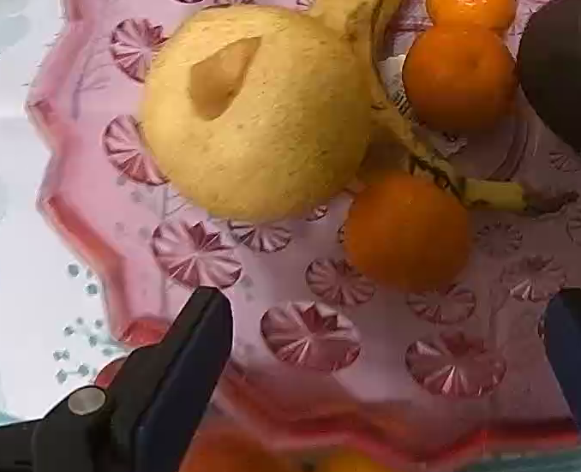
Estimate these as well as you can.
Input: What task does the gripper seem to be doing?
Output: picking up fruit
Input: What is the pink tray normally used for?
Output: holding or serving food
Input: Depth of the point at (x=340, y=165) from the viewer? In millimeters, please.
Output: approx. 146mm
Input: What is the depth value of the spot at (x=257, y=112)? In millimeters, please.
Output: approx. 134mm
Input: Which has the larger distance to the camera, the point at (x=387, y=236) or the point at (x=8, y=374)?
Output: the point at (x=8, y=374)
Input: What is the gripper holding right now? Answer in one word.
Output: nothing
